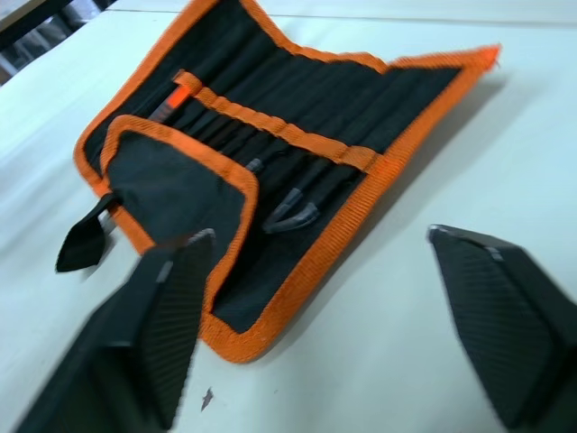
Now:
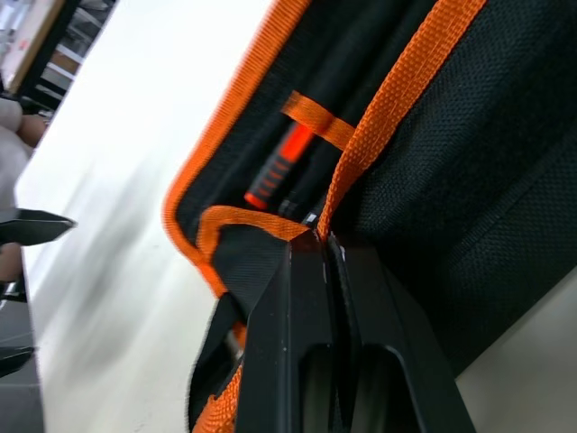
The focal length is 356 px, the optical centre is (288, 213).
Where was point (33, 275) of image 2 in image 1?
out of view
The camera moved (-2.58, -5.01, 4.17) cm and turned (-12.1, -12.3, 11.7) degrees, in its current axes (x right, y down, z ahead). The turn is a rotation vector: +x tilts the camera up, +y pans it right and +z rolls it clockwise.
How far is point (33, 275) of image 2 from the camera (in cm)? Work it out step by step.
In image 1: out of view, so can't triangulate
Estimated depth ~ 37.5 cm
